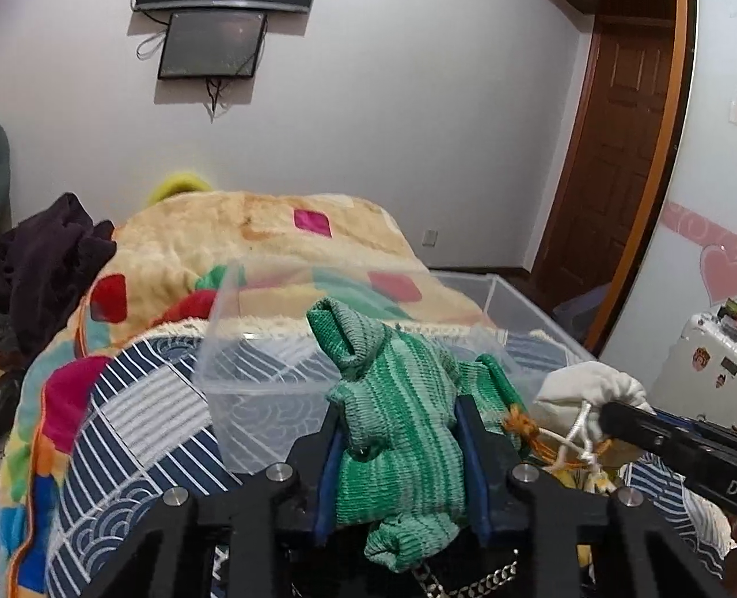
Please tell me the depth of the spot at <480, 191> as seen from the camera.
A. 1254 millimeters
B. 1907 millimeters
B
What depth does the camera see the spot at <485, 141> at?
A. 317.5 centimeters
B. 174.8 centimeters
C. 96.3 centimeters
B
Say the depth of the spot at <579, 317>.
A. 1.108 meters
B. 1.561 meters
B
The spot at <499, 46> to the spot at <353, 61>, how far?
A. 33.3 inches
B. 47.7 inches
A
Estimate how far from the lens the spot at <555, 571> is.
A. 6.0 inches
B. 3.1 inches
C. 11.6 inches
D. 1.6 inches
D
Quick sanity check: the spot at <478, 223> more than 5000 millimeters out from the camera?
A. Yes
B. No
B
